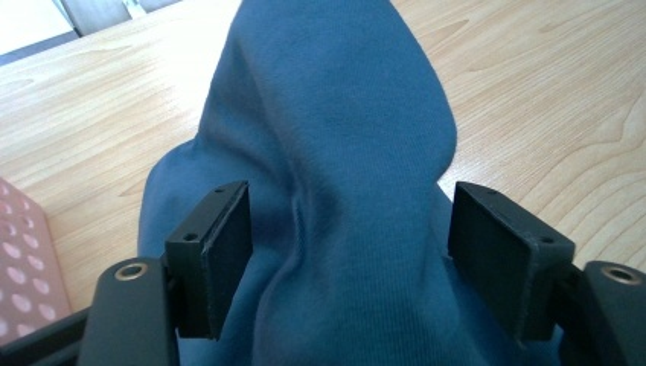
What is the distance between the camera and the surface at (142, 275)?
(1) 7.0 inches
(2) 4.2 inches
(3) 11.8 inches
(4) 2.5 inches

4

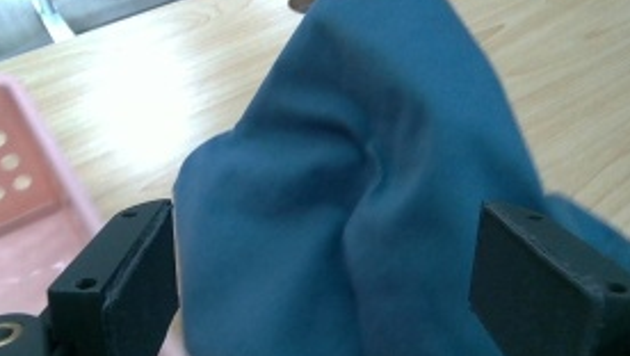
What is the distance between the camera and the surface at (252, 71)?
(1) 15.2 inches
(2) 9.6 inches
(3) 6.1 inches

1

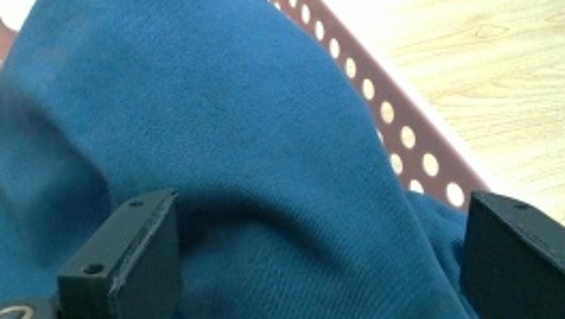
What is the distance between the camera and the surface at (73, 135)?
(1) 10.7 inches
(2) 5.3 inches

2

